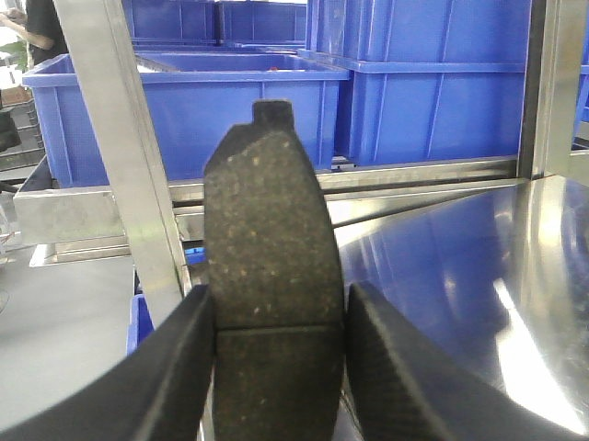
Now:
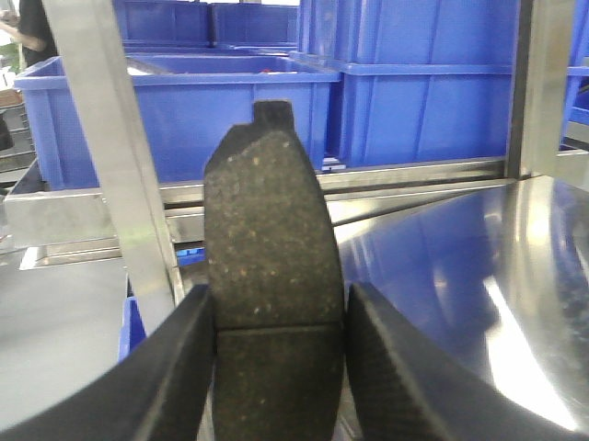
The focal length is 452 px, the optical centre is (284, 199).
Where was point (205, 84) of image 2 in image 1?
[214, 82]
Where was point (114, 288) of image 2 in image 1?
[123, 286]
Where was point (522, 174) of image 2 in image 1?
[534, 173]
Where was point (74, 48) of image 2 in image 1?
[82, 45]
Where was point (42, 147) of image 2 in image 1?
[51, 144]
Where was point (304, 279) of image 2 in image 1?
moved
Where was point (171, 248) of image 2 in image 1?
[180, 246]
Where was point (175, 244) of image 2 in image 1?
[183, 243]
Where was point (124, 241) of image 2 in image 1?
[133, 239]
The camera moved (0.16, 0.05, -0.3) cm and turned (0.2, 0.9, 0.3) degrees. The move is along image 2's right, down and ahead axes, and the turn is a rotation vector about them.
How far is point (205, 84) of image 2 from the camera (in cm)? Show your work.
In image 1: (214, 82)
Lens distortion: small
Corrected for the turn = (214, 82) rotated by (-0.2, -0.9, -0.3) degrees = (206, 84)
Shift in x = 206 − 205 = 1 px, too small to triangulate
Depth ≈ 67.1 cm
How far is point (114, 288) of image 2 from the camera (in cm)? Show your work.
In image 1: (123, 286)
Lens distortion: small
Corrected for the turn = (123, 286) rotated by (-0.2, -0.9, -0.3) degrees = (115, 289)
Shift in x = 115 − 114 = 1 px, too small to triangulate
Depth ≈ 213.0 cm
